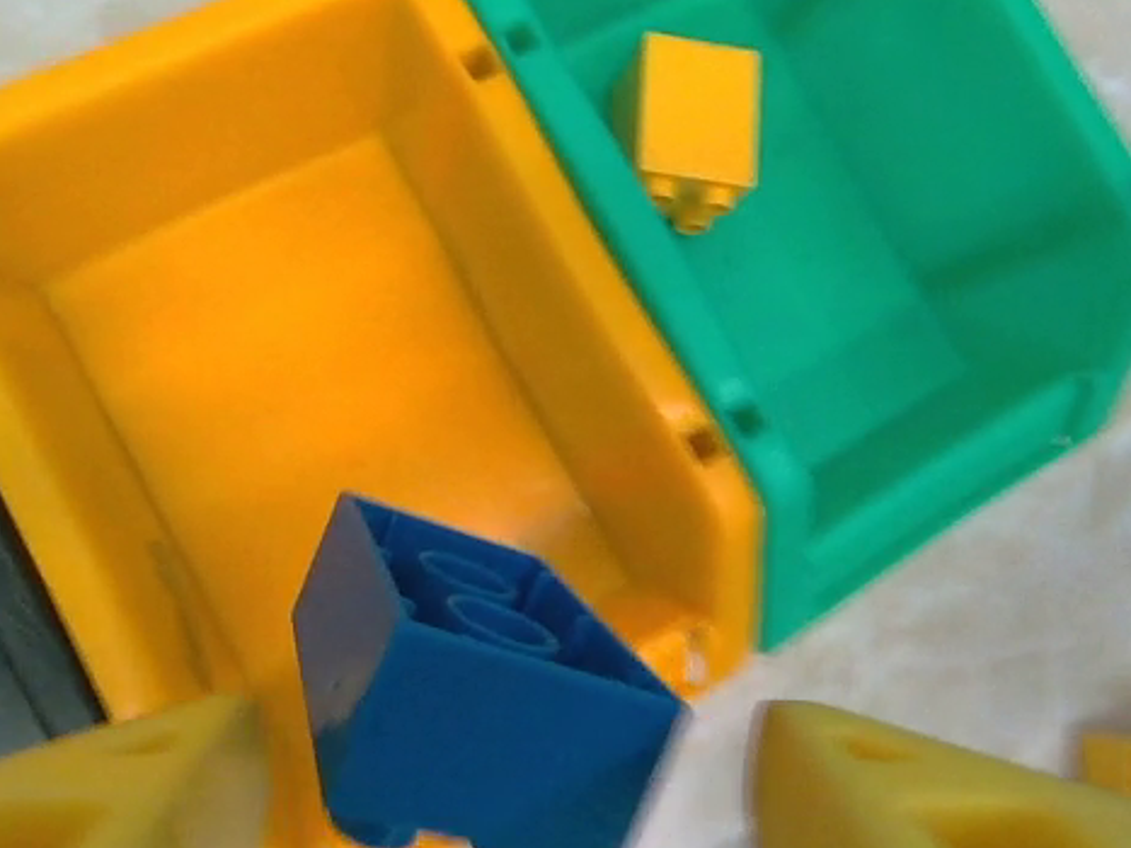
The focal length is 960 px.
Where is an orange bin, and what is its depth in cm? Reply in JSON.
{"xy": [265, 258], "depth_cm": 25.4}
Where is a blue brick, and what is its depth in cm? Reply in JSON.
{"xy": [480, 711], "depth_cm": 8.3}
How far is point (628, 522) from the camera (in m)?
0.234
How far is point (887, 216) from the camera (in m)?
0.278
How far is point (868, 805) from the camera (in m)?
0.069
